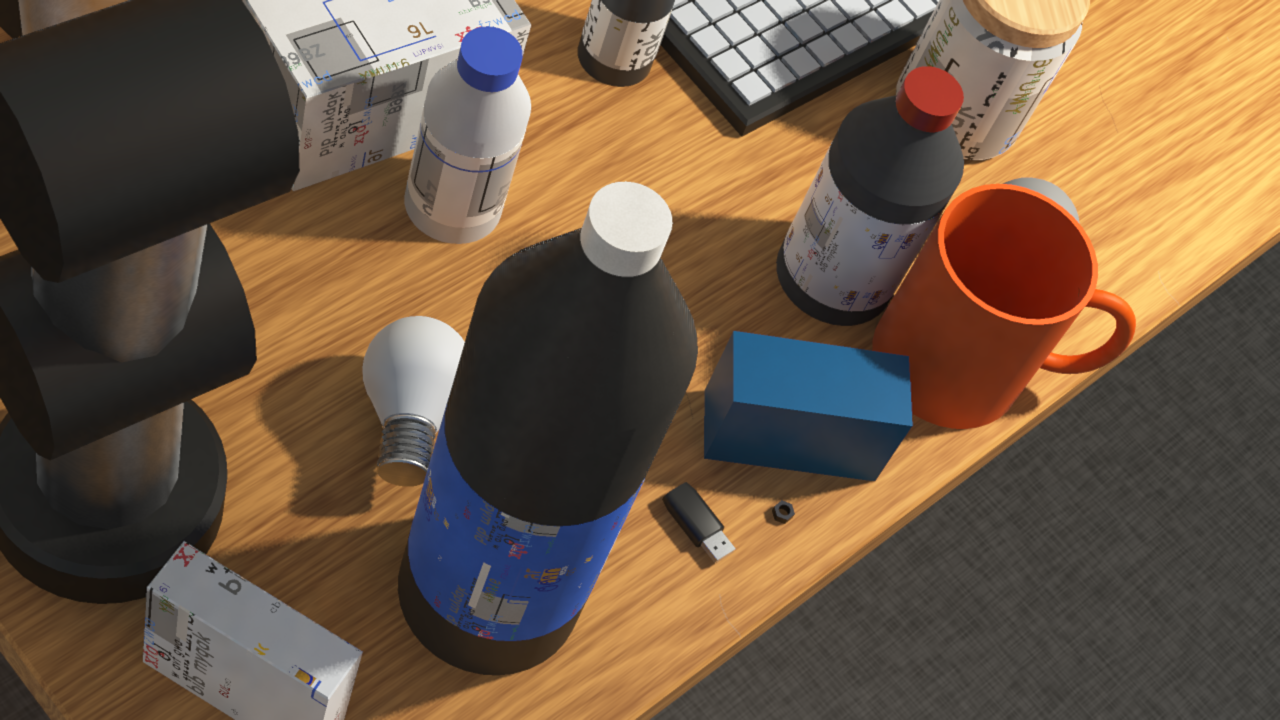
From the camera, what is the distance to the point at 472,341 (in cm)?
79.5

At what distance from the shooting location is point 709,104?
3.879 feet

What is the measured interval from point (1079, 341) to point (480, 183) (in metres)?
0.347

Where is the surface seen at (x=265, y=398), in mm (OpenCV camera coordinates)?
(-183, 19, 1023)

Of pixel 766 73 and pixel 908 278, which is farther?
pixel 766 73

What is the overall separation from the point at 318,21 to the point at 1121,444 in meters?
1.441

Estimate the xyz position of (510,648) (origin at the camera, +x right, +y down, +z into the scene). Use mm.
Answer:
(-59, 131, 948)

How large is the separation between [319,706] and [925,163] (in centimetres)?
39.2

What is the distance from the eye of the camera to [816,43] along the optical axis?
3.941 ft

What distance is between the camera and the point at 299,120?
104.2 cm

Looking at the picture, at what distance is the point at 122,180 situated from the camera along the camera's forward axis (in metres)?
0.684

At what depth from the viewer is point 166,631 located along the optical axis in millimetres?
898

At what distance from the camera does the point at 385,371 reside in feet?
3.266

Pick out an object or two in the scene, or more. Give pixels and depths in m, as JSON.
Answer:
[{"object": "block", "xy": [806, 406], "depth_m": 1.020}, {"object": "bottle", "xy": [469, 139], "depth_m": 1.020}]

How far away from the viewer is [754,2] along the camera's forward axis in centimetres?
121.1

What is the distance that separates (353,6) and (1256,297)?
1.634 metres

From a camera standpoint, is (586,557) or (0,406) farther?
(0,406)

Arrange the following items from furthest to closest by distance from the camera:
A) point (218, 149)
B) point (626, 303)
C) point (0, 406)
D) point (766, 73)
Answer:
point (766, 73), point (0, 406), point (626, 303), point (218, 149)
